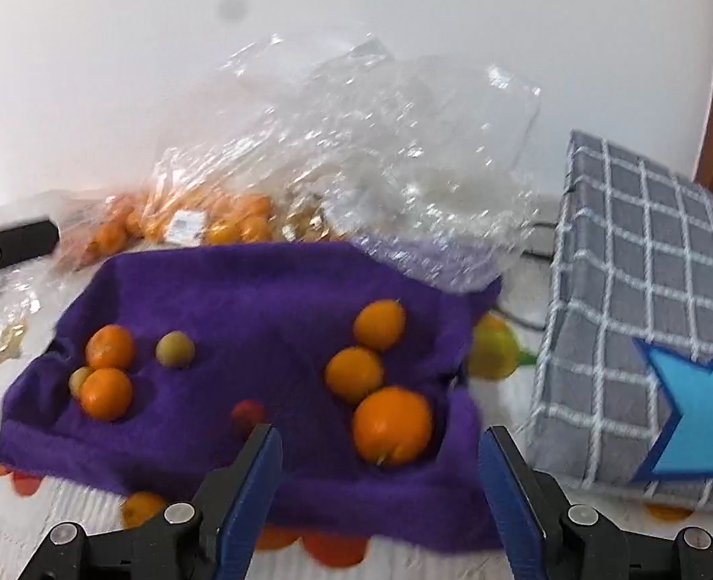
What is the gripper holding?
The gripper's jaws are open and it isn't holding anything.

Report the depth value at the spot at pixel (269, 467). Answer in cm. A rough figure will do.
10 centimeters from the camera.

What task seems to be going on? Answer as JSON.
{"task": "picking or sorting fruit on a cloth"}

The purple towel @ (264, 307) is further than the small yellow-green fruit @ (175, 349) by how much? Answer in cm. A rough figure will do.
The purple towel @ (264, 307) is 5 centimeters farther back.

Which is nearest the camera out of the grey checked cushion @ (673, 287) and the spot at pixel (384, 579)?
The spot at pixel (384, 579) is nearer.

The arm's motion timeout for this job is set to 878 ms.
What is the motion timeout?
The motion timeout is 878 ms.

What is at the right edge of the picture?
It is a grey fabric item with a white checked pattern and a blue star on it.

